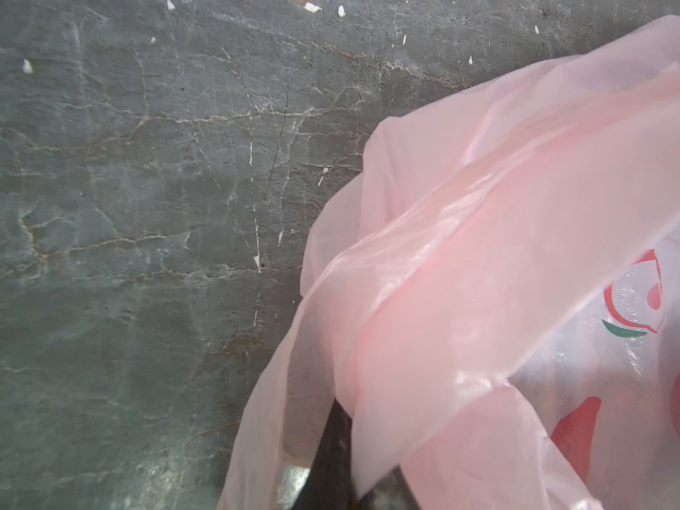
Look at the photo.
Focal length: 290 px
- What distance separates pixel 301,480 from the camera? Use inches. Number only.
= 4.2
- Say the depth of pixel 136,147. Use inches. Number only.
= 4.3
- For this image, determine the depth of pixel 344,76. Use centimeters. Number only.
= 13.1
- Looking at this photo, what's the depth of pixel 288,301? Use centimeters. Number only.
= 11.6
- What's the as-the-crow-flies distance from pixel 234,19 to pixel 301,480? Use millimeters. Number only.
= 174
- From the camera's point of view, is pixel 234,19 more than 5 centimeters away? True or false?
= True
